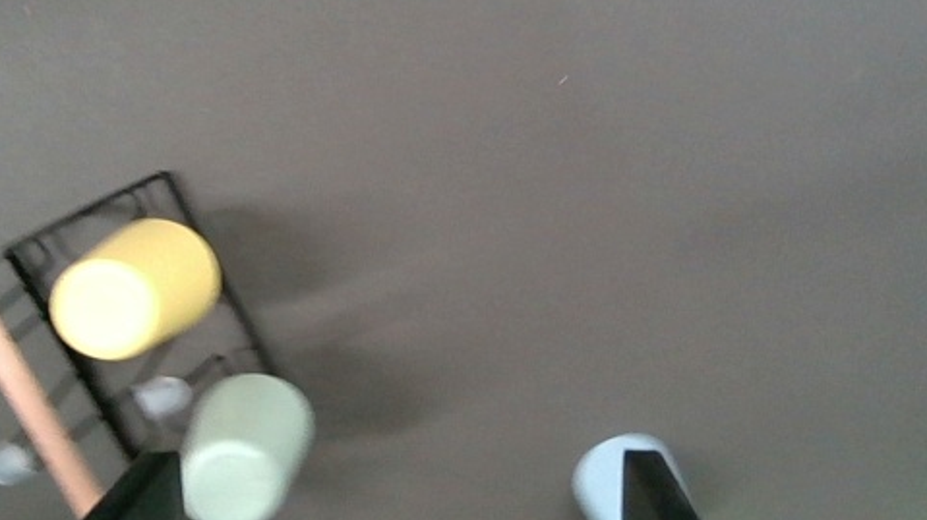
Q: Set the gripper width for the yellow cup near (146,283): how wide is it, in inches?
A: 2.6in
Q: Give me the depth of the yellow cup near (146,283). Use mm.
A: 414mm
